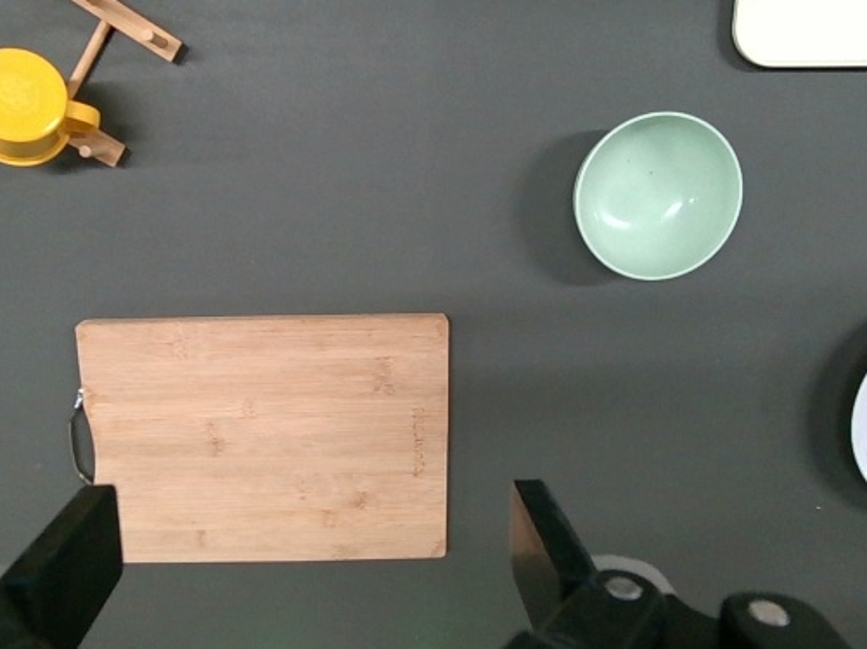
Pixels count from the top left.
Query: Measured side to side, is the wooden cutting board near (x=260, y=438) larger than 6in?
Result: Yes.
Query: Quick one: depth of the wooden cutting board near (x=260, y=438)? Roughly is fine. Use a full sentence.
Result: The range from the camera to the wooden cutting board near (x=260, y=438) is 61cm.
